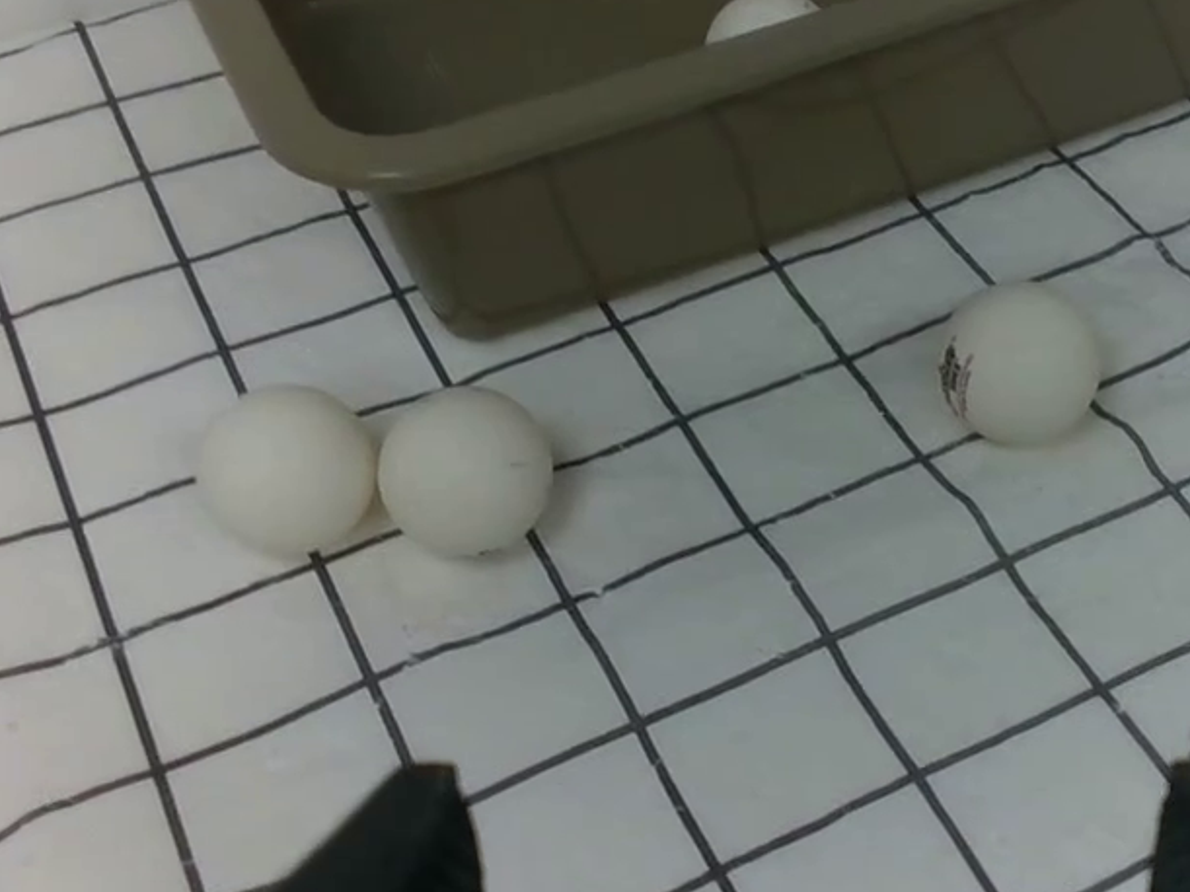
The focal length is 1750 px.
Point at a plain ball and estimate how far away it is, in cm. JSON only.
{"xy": [289, 466], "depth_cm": 40.7}
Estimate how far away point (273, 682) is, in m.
0.403
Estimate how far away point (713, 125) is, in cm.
42.8
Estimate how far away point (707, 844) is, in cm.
37.5
